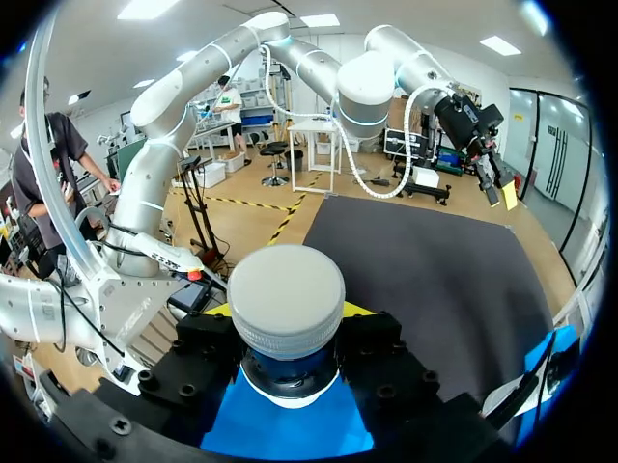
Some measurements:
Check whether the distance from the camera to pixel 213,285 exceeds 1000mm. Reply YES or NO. NO
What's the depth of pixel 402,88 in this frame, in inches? 10.5in
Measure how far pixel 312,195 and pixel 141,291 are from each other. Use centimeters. 202.3cm
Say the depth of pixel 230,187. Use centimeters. 251.9cm
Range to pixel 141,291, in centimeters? 29.8cm
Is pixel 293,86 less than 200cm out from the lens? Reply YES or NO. NO
